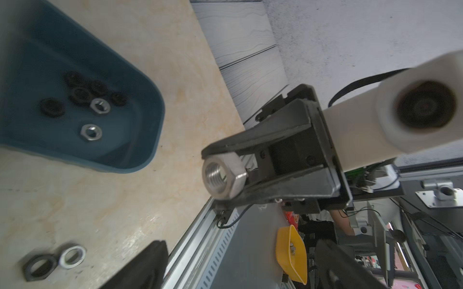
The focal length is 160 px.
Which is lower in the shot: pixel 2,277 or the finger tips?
Pixel 2,277
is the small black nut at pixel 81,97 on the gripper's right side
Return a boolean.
False
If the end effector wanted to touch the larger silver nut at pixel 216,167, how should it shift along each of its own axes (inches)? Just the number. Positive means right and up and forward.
[-0.4, 1.7, 0.5]
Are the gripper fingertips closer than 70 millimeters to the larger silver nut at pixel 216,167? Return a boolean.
True
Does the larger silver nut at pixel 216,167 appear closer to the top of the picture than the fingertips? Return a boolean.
True
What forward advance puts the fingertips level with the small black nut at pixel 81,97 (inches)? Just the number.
7.3
